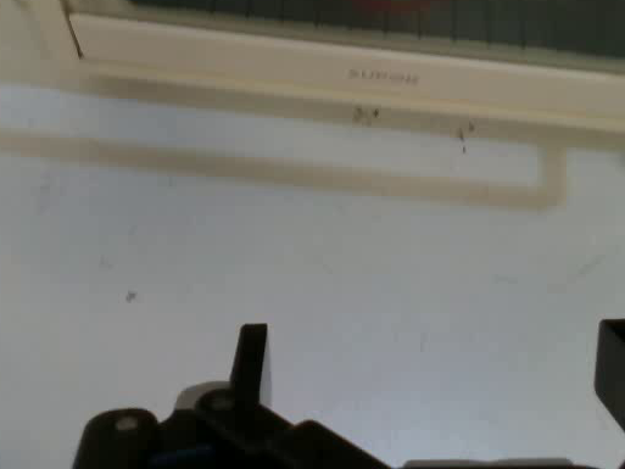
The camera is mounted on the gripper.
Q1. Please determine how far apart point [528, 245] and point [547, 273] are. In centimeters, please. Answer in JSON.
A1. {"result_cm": 2.2}

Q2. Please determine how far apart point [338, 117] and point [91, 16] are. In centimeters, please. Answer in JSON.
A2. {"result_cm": 17.8}

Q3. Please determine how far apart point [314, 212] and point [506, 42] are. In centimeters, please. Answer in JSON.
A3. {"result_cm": 15.9}

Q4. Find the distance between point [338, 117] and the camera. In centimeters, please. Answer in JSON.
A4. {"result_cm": 52.1}

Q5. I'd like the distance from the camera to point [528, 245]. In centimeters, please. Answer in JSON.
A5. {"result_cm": 49.6}

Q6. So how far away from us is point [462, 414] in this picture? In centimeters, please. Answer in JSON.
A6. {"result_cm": 44.5}

